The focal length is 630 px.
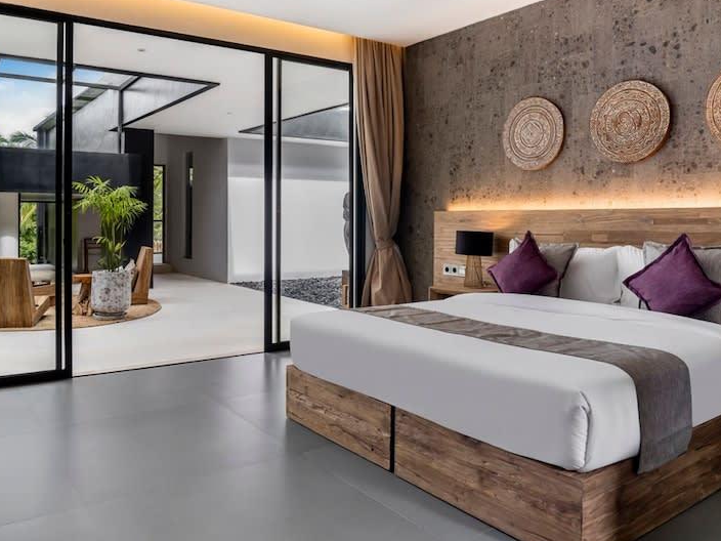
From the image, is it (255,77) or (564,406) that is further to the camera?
(255,77)

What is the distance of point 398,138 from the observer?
20.3 feet

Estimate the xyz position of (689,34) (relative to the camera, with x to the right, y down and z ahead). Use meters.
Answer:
(2.11, -1.52, 4.08)

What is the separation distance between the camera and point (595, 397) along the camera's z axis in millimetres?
2336

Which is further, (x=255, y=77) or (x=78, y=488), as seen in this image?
(x=255, y=77)

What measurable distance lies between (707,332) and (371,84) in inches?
152

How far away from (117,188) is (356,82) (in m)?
3.52

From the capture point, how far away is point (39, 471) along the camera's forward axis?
3.00 metres

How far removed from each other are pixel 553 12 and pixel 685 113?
1368 mm

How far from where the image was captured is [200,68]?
628 centimetres

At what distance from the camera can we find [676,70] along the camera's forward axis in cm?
417

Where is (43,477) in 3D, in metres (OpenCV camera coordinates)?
(-1.47, 0.95, 2.93)

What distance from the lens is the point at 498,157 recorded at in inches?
213

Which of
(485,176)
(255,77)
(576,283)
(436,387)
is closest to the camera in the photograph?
(436,387)

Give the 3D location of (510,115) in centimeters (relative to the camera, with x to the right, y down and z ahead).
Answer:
(124, -130, 523)

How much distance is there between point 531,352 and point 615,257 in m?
1.81

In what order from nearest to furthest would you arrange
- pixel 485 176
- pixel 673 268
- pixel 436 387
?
pixel 436 387, pixel 673 268, pixel 485 176

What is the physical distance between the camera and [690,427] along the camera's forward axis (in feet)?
8.82

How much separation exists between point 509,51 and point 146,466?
4195mm

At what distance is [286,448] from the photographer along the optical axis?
3.38 metres

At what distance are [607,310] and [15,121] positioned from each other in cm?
416

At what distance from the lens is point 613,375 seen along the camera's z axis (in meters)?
2.48

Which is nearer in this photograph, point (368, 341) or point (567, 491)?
point (567, 491)
